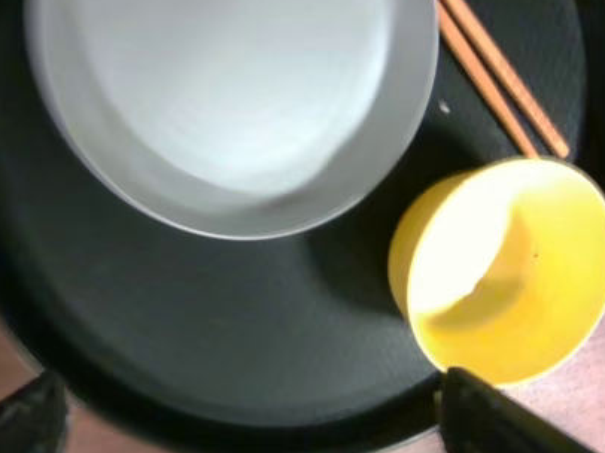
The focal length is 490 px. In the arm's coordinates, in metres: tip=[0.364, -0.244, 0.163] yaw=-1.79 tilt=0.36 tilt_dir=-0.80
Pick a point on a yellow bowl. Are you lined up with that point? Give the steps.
Yellow bowl: at (502, 255)
Where the gripper would land: (192, 239)
Offset right in the image ≈ 0.186 m
Offset up in the image ≈ -0.016 m
Image right, in the arm's axes = (cos(yaw), sin(yaw)) = (cos(-1.79), sin(-1.79)) = (-0.217, -0.976)
Image up, in the arm's axes = (-sin(yaw), cos(yaw)) = (0.976, -0.217)
Move = offset right × image right + offset up × image up = 0.186 × (-0.217, -0.976) + (-0.016) × (0.976, -0.217) = (-0.056, -0.178) m
Goal = tip + move = (0.364, -0.244) + (-0.056, -0.178) = (0.308, -0.422) m
Distance to move = √((-0.056)² + (-0.178)²) = 0.187 m
Lined up (within 0.02 m)? 0.187 ≥ 0.02, so no
